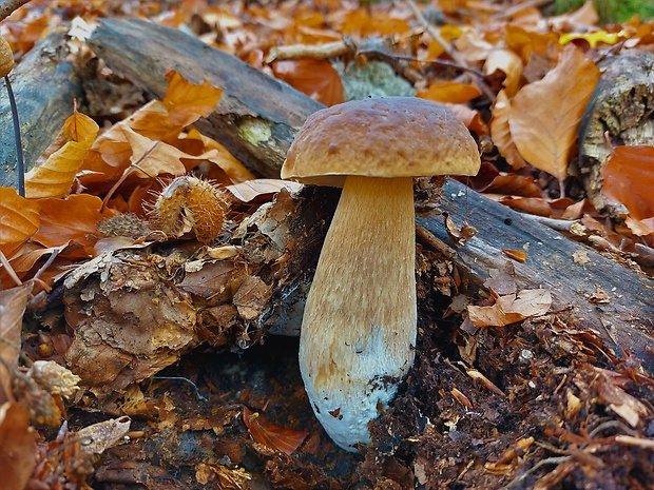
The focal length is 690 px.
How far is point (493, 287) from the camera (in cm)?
26.4
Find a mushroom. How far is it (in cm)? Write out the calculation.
Pixel: (367, 249)
Edge pixels: (339, 445), (389, 97)
Span in pixels = √((389 − 339)² + (445 − 97)²) = 352 px
Actual span ≈ 12.6 cm
Depth = focal length × actual span ÷ span in pixels = 690 × 12.6 ÷ 352 = 24.7 cm
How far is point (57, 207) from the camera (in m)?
0.265
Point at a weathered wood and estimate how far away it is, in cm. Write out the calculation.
Pixel: (476, 210)
Edge pixels: (100, 28), (653, 328)
Span in pixels = √((653 − 100)² + (328 − 28)²) = 629 px
Actual span ≈ 26.5 cm
Depth = focal length × actual span ÷ span in pixels = 690 × 26.5 ÷ 629 = 29.1 cm
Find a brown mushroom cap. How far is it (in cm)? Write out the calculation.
Pixel: (381, 141)
Edge pixels: (290, 148), (472, 137)
Span in pixels = √((472 − 290)² + (148 − 137)²) = 182 px
Actual span ≈ 5.7 cm
Depth = focal length × actual span ÷ span in pixels = 690 × 5.7 ÷ 182 = 21.6 cm
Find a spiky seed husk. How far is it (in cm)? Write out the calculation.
Pixel: (191, 209)
Edge pixels: (153, 208), (226, 209)
Span in pixels = √((226 − 153)² + (209 − 208)²) = 73 px
Actual span ≈ 2.7 cm
Depth = focal length × actual span ÷ span in pixels = 690 × 2.7 ÷ 73 = 25.5 cm
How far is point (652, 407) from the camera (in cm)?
20.4
